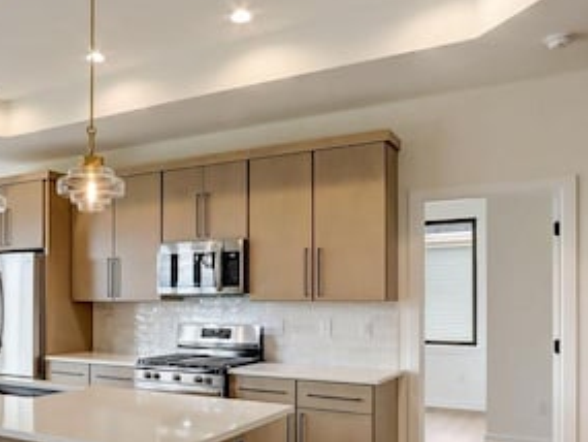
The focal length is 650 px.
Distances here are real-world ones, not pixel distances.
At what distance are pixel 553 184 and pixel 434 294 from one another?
422 centimetres

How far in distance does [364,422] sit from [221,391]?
0.91 m

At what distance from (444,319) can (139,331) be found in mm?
4187

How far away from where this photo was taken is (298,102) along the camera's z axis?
4432mm

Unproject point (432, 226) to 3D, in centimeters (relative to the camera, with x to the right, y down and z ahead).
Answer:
(160, 10, 822)

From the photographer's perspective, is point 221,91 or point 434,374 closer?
point 221,91

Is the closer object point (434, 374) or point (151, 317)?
point (151, 317)

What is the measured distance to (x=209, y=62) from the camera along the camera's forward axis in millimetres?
4228

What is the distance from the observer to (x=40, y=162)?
18.9 feet

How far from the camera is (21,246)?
517cm

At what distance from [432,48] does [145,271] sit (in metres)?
2.57

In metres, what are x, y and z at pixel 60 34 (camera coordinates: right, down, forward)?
(-1.40, -1.11, 3.83)

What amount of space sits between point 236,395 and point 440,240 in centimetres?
469

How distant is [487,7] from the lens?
347 centimetres

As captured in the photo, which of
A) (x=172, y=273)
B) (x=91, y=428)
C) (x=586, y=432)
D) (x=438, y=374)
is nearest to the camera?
(x=91, y=428)

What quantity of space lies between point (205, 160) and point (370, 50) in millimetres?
1498

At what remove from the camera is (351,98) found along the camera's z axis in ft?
14.5

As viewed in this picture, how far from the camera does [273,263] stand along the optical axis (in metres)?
4.46

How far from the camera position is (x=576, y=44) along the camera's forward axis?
12.1 feet

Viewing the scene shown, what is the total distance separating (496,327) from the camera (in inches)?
244

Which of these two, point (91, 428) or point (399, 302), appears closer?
point (91, 428)

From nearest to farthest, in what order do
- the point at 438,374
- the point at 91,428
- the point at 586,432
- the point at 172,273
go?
the point at 91,428
the point at 586,432
the point at 172,273
the point at 438,374

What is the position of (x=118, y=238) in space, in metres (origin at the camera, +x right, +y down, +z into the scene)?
(-1.42, 0.14, 5.05)
